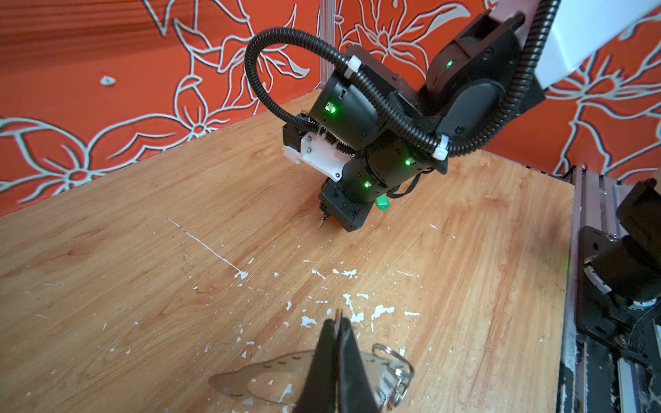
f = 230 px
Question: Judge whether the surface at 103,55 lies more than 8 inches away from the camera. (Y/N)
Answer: Y.

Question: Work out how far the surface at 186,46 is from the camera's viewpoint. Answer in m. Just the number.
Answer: 0.487

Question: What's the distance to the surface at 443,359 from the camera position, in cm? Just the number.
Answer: 25.4

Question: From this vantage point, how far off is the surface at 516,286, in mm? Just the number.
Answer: 316

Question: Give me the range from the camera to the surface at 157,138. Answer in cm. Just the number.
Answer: 51.4

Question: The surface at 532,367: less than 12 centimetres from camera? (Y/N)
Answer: N.

